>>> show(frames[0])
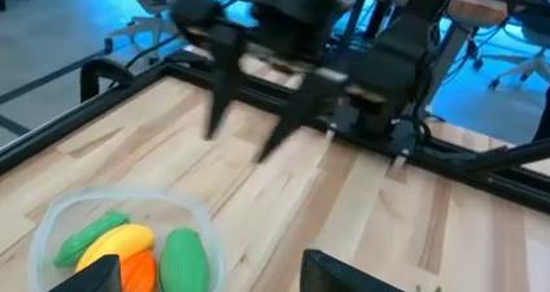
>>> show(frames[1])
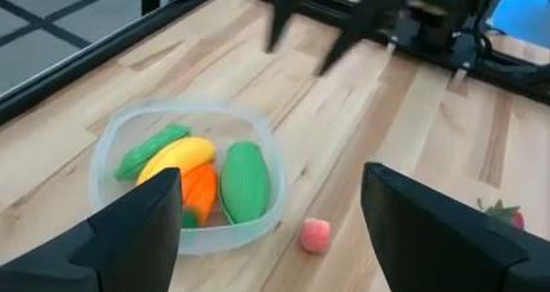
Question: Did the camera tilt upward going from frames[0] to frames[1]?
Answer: no

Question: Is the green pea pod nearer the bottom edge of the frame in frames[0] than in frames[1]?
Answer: yes

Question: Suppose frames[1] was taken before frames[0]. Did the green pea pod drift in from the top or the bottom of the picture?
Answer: the top

